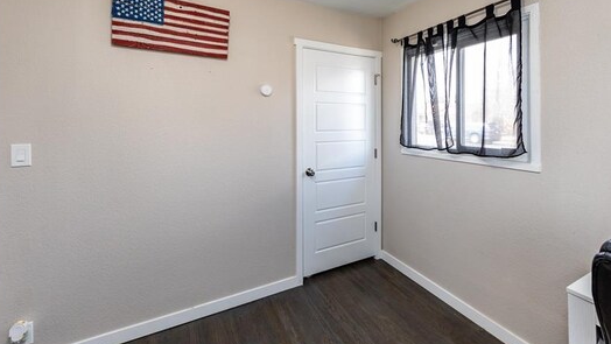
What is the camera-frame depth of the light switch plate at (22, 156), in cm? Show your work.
Opposite edges: (20, 143), (20, 167)
Real size across the view ≈ 13.7 cm
Apparent size = 167 - 143 = 24 px
Focal length ≈ 280 px
Depth = focal length · real size / apparent size = 280 · 13.7 / 24 = 159.8 cm
